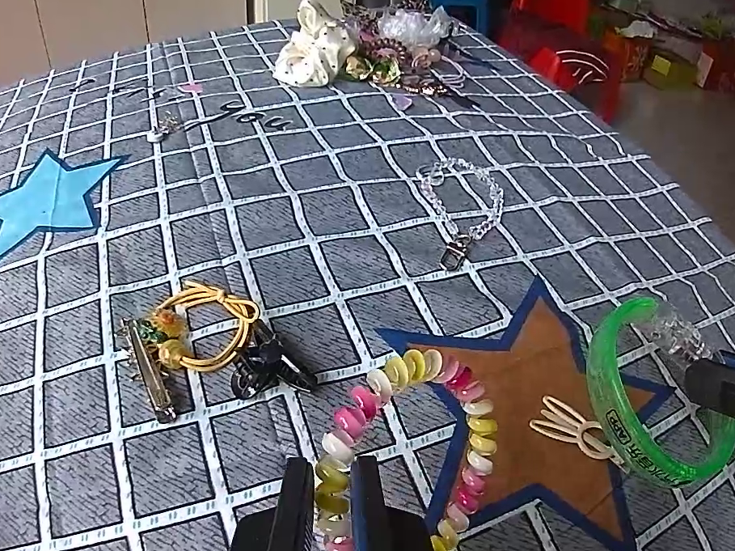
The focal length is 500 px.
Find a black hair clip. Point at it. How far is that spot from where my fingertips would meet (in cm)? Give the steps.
Where the fingertips would meet: at (332, 473), depth ≈ 13.1 cm
Black hair clip: at (262, 362), depth ≈ 20.9 cm
Ahead = object depth - fingertip depth = 20.9 - 13.1 = 7.8 cm
Right of the fingertips ≈ -3.0 cm
Down from the fingertips ≈ -2.7 cm
Straight-line distance = sqrt(ahead^2 + right^2 + down^2) = sqrt(7.8^2 + (-3.0)^2 + (-2.7)^2) = 8.8 cm
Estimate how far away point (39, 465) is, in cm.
18.7
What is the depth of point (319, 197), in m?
0.292
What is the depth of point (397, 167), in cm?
32.5
